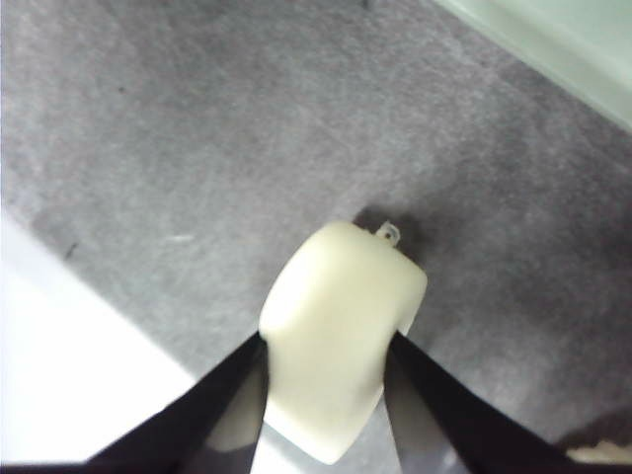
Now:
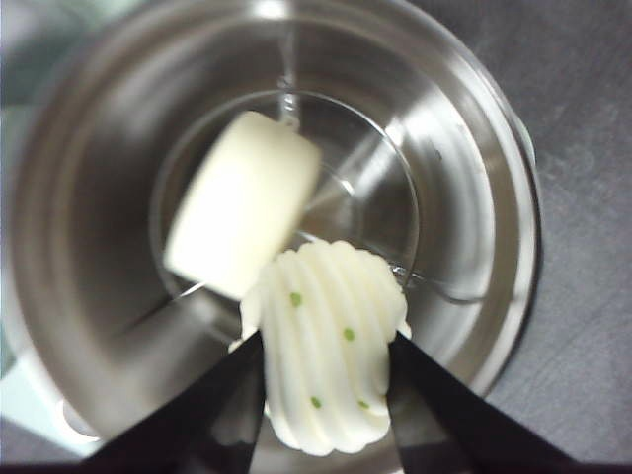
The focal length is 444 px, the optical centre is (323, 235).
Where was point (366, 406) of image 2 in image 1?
out of view
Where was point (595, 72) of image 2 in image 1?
out of view
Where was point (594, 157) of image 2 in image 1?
out of view
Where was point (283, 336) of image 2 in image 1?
moved
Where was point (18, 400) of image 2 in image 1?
out of view
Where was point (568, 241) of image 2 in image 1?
out of view
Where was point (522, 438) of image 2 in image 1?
on the gripper
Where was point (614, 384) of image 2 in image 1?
out of view
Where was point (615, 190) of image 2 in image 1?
out of view
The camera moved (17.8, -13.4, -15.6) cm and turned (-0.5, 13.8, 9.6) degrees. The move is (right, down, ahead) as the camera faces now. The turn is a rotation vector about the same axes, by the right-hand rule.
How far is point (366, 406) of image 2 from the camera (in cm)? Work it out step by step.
Same point in image 1: out of view, so can't triangulate
Estimated depth ≈ 11.0 cm
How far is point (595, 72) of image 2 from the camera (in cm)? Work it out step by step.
Same point in image 1: out of view, so can't triangulate
Estimated depth ≈ 24.6 cm
